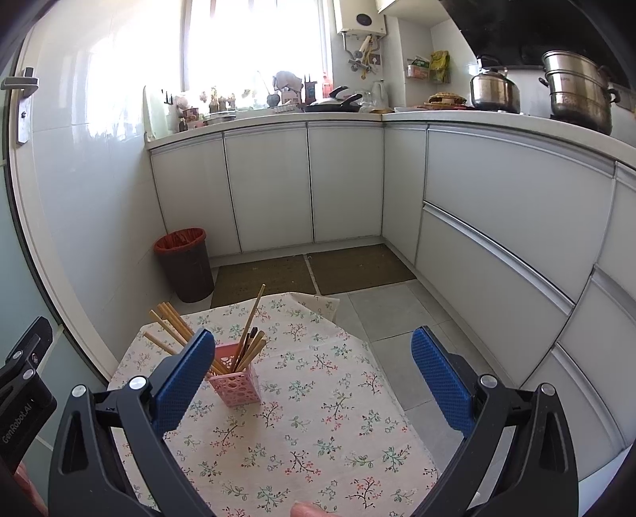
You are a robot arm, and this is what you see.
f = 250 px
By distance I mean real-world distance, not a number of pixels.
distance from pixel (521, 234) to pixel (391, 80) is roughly 1446mm
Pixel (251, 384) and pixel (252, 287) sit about 832mm from each other.
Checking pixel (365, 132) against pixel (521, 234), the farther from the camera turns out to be pixel (365, 132).
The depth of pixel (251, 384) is 369mm.
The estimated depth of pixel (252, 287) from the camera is 1173mm.
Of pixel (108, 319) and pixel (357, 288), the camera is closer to pixel (108, 319).
